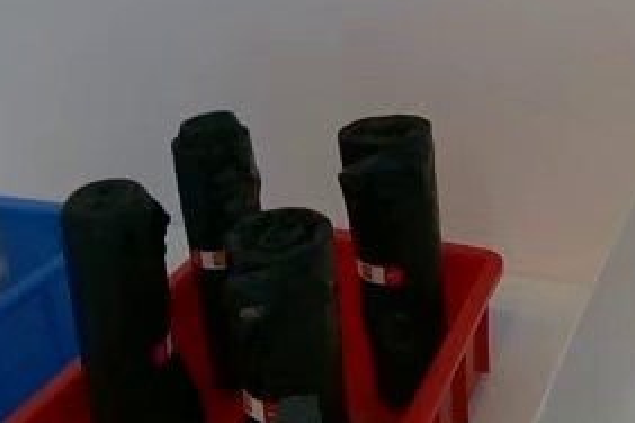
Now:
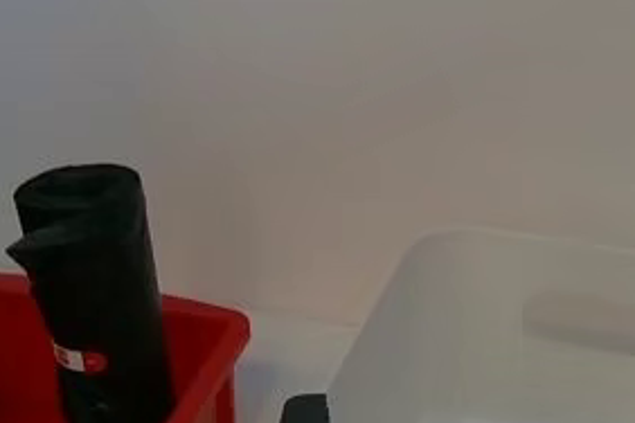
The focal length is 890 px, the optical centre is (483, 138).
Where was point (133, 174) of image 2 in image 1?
[425, 122]
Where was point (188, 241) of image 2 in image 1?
hidden
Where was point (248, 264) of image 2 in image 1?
[481, 229]
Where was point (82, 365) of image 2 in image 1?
[383, 279]
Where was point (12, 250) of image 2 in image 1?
[341, 177]
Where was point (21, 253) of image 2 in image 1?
[344, 177]
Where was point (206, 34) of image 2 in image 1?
[453, 26]
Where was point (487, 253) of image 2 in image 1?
out of view
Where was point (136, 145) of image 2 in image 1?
hidden
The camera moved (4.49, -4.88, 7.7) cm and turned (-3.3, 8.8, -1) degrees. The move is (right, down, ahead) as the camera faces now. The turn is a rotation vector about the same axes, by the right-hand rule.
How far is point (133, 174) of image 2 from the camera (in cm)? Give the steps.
In image 1: (425, 122)
Lens distortion: small
With the camera's turn undone = (425, 122) rotated by (3.3, -8.8, 1) degrees = (286, 67)
Parallax in x = 286 - 133 = 153 px
Pixels from centre = 286 - 483 = -197 px
Depth = (focal length * move right - pixels from centre * move ahead) / parallax = (890 * 4.49 - (-197) * 7.7) / 153 = (3996.1 - (-1516.9)) / 153 = 5513 / 153 = 36.0 cm
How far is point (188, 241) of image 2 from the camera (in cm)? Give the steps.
In image 1: hidden, so can't triangulate
Depth by eye ~ 53.7 cm
